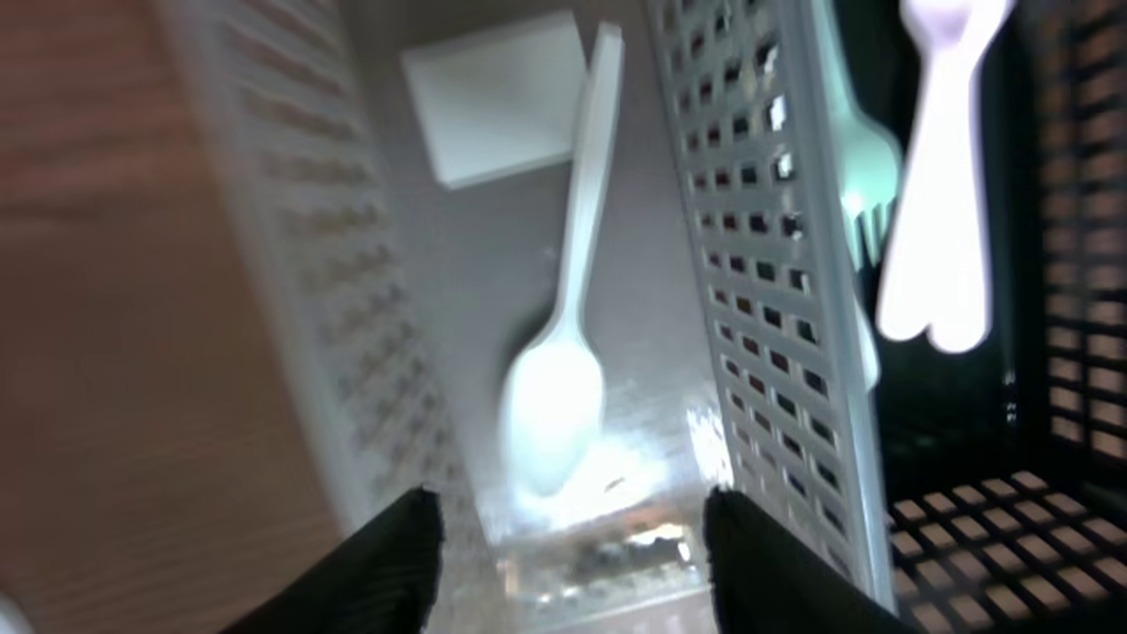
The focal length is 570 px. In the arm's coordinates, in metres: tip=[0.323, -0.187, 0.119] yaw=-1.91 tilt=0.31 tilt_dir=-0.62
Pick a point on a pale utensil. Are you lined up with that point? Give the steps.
Pale utensil: pixel (553, 384)
Where the gripper would land: (537, 353)
Offset right in the image ≈ 0.006 m
Offset up in the image ≈ -0.013 m
Image right, in the arm's axes = (cos(yaw), sin(yaw)) = (cos(-1.91), sin(-1.91)) = (-0.333, -0.943)
Image up, in the arm's axes = (-sin(yaw), cos(yaw)) = (0.943, -0.333)
Move = offset right * image right + offset up * image up = 0.006 * (-0.333, -0.943) + (-0.013) * (0.943, -0.333) = (-0.014, -0.001) m
New position = tip + move = (0.323, -0.187) + (-0.014, -0.001) = (0.309, -0.188) m
Distance to move = sqrt((-0.014)^2 + (-0.001)^2) = 0.014 m
Lined up (within 0.02 m)? 0.014 < 0.02, so yes
